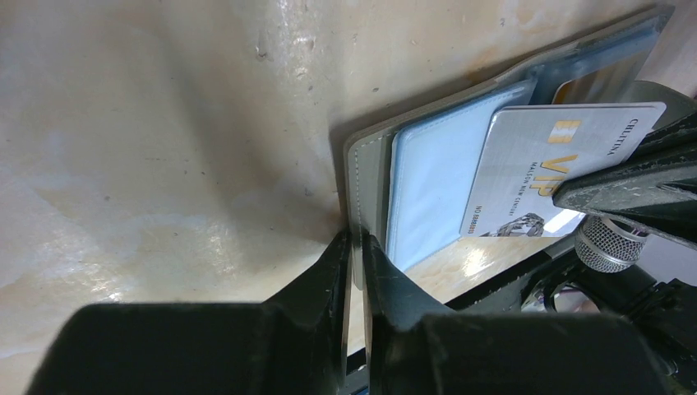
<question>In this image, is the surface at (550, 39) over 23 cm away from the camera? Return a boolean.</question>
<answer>false</answer>
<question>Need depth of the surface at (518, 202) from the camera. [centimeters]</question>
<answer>about 16.4 cm</answer>
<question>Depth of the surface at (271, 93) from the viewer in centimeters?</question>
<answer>about 9.0 cm</answer>
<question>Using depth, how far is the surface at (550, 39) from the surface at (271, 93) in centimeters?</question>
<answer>about 10.7 cm</answer>
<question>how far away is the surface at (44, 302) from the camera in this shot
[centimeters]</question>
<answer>about 9.8 cm</answer>
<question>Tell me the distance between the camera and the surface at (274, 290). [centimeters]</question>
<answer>about 15.1 cm</answer>
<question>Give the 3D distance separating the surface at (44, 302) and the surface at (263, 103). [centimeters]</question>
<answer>about 8.3 cm</answer>
